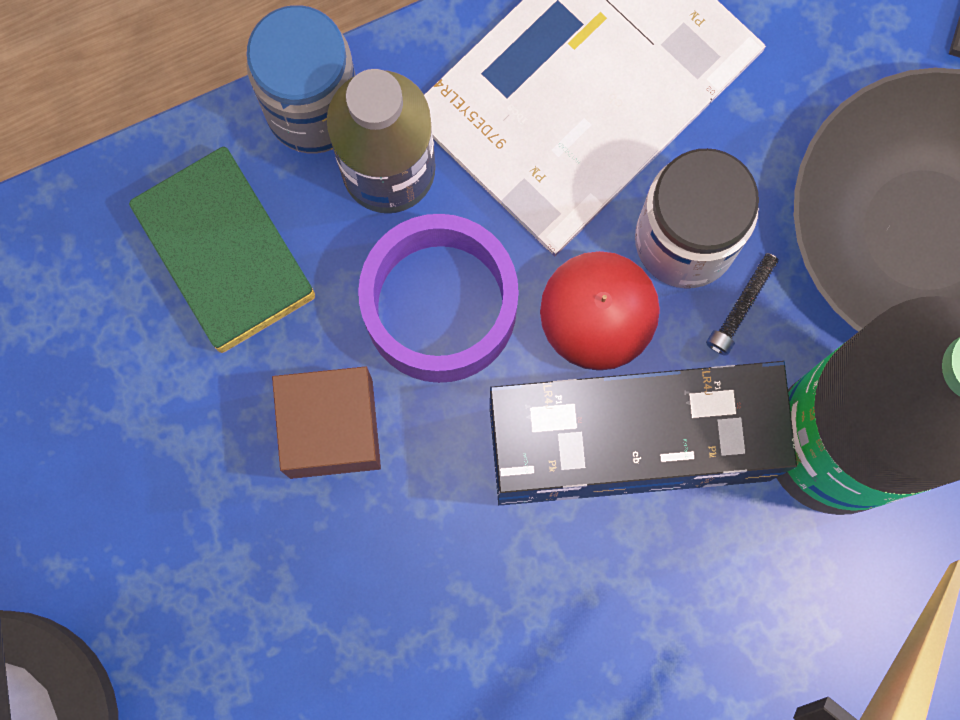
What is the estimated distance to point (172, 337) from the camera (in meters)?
1.055

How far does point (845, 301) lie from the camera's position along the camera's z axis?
1030 millimetres

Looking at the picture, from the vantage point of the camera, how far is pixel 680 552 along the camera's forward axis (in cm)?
103.4

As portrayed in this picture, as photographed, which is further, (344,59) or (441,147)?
(441,147)

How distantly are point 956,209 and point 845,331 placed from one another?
103 mm

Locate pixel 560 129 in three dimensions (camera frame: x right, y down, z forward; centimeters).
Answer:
(5.0, -14.2, 106.5)

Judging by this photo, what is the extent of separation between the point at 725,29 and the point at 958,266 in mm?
205

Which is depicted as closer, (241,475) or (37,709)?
(37,709)

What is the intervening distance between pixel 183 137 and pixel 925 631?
1.906 ft

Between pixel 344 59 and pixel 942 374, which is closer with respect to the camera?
pixel 942 374

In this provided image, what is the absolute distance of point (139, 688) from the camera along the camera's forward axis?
3.352ft

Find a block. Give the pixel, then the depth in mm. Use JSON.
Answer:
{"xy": [326, 422], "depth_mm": 991}

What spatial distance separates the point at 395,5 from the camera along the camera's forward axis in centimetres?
200.4

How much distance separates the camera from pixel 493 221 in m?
1.066

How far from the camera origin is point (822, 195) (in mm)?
1047

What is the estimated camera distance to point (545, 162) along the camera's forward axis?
106.1cm

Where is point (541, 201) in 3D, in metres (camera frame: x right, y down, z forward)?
(0.038, -0.097, 1.057)

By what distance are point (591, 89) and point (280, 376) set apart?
26.5cm
